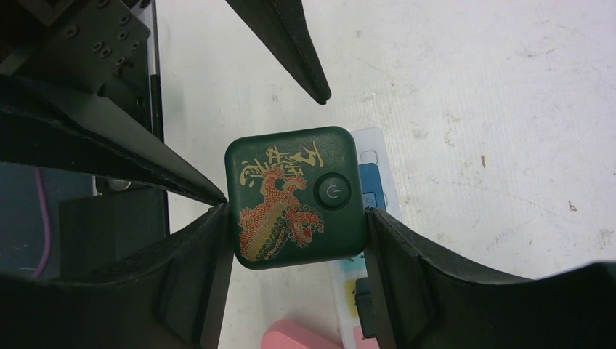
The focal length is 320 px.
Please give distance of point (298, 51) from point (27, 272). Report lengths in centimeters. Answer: roughly 43.7 cm
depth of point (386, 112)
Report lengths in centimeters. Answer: roughly 34.2 cm
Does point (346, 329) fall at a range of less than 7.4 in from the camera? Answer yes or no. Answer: no
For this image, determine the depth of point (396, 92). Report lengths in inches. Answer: roughly 13.5 in
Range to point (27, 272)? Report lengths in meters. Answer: roughly 0.368 m
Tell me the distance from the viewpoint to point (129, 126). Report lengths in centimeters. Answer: roughly 13.1 cm
